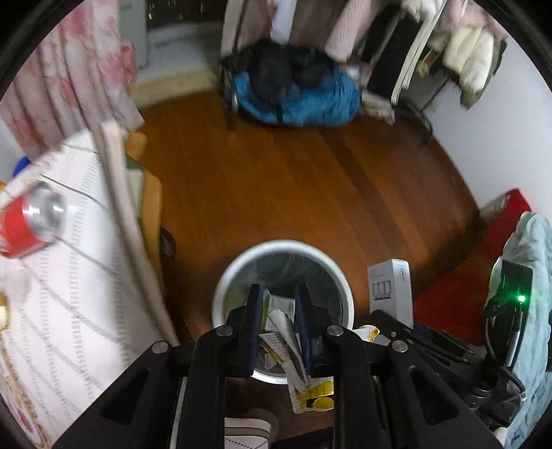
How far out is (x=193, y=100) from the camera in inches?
33.12

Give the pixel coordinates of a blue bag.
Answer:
[300, 96]

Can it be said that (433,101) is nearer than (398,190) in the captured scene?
No

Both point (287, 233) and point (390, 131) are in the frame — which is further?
point (390, 131)

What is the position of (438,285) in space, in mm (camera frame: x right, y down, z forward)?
(579, 208, 573)

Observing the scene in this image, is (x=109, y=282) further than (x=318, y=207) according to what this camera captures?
No

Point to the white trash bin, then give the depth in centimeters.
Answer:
[224,287], 31.6 centimeters

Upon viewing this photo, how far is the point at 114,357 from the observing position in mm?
114

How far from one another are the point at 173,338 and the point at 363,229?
0.712m

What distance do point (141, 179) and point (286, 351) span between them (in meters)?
0.315

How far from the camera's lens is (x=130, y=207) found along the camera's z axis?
0.219 metres

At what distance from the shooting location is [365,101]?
1.017m

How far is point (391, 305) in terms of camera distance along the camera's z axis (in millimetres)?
158

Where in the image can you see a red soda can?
(27, 221)

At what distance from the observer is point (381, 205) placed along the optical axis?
2.703 feet

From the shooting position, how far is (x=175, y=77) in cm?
91.0

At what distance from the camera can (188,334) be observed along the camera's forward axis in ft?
1.596

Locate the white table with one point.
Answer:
(68,294)

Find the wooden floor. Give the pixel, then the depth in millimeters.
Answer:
(311, 179), 783 millimeters

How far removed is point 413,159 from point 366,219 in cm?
68.2

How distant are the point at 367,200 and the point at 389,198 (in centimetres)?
13.9

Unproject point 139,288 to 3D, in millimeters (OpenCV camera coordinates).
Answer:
(-148, 67, 189)
